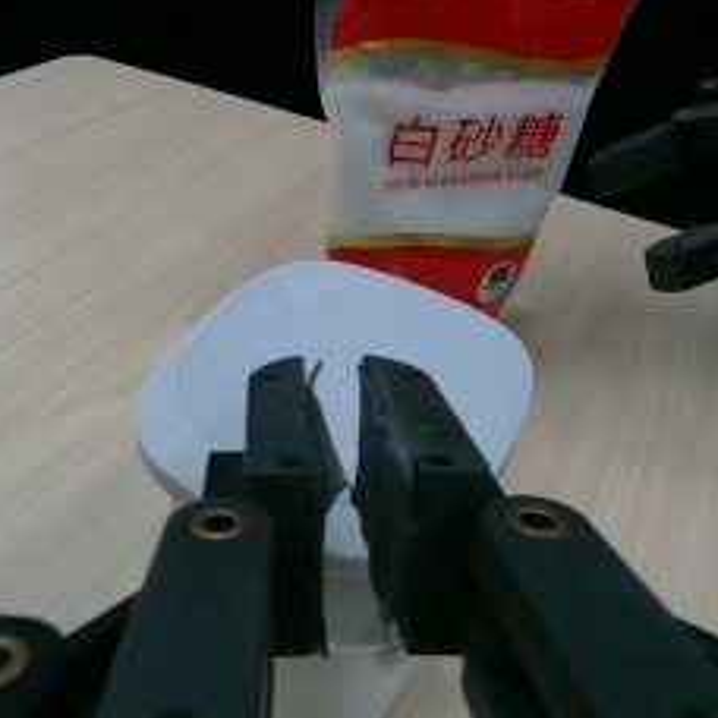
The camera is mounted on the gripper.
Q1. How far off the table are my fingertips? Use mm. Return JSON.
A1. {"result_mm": 135}

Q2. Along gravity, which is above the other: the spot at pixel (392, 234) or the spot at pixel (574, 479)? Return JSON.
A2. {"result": "spot at pixel (392, 234)"}

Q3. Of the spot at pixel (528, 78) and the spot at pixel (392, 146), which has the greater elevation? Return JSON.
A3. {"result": "spot at pixel (528, 78)"}

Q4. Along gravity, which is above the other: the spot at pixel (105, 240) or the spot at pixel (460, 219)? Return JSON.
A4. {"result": "spot at pixel (460, 219)"}

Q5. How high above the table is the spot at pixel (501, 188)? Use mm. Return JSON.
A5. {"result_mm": 87}

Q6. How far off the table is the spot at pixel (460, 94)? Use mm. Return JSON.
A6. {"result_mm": 128}

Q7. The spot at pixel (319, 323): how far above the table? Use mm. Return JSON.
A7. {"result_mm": 117}

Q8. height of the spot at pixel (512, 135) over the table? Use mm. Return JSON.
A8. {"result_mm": 110}

